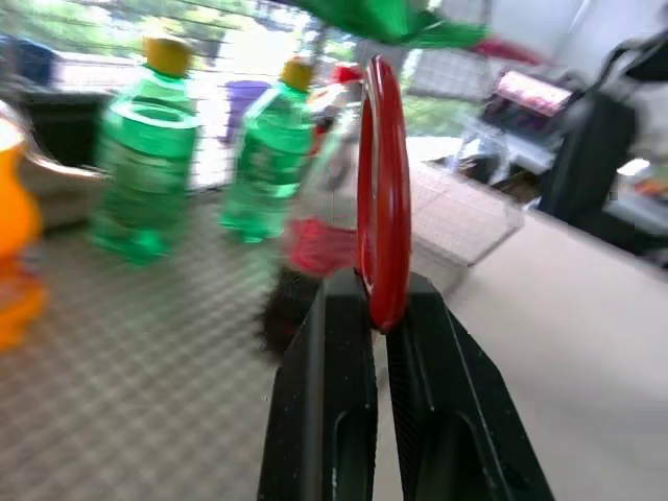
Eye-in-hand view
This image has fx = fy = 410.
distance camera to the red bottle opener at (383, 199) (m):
0.07
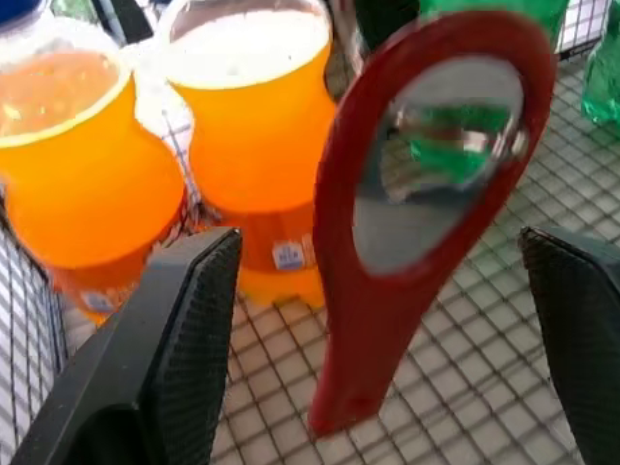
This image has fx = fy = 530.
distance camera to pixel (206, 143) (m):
0.17
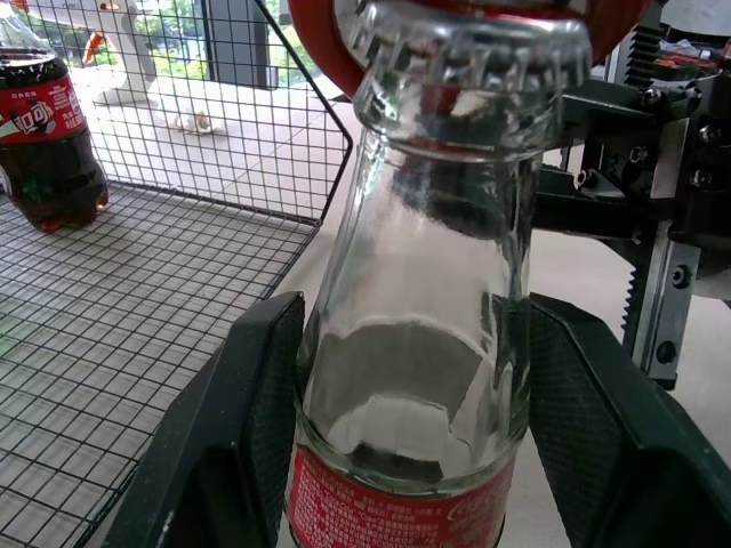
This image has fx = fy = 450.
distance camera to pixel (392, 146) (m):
0.07
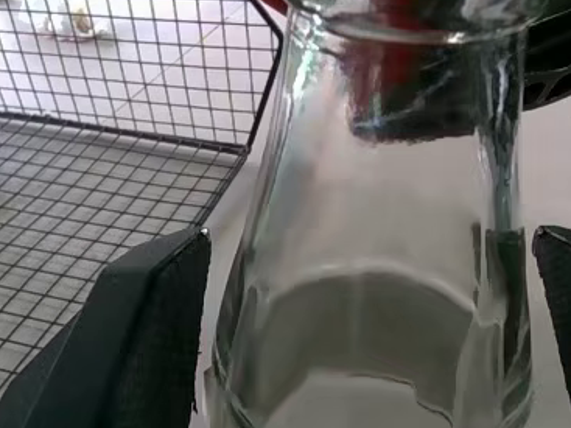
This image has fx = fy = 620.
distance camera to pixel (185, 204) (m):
0.31
